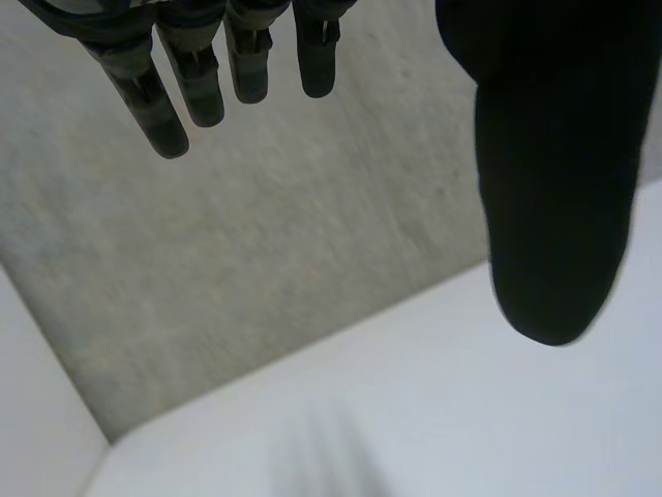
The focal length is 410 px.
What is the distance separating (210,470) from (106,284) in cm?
33.1

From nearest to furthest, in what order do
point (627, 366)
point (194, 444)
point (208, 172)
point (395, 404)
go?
point (627, 366) < point (395, 404) < point (194, 444) < point (208, 172)

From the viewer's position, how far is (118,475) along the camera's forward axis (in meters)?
0.537

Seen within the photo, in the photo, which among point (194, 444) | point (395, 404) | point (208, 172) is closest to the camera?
point (395, 404)

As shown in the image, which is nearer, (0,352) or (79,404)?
(0,352)

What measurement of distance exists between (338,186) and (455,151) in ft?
0.699

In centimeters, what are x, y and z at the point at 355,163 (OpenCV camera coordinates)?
(3.8, -14.5, 66.6)

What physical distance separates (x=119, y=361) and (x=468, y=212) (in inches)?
24.87

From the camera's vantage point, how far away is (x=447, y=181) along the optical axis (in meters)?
0.700

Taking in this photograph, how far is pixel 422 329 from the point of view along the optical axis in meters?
0.579

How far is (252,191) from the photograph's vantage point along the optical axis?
642 millimetres

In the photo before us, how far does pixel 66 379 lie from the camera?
608 mm

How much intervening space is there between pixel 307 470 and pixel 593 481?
0.242 metres

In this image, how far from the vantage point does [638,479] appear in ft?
0.859

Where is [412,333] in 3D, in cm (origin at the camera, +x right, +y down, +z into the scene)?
(11.4, 11.7, 58.0)

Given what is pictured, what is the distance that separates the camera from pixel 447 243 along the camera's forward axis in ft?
2.351

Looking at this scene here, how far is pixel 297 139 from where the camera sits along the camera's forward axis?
64.3 centimetres

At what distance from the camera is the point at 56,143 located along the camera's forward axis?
0.582 m

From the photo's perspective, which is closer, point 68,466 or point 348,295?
point 68,466

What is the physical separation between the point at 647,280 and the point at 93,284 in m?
0.748

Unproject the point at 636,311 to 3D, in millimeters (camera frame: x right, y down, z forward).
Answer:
(320, 62, 423)

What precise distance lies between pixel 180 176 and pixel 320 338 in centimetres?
34.6

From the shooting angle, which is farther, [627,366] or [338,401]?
[338,401]
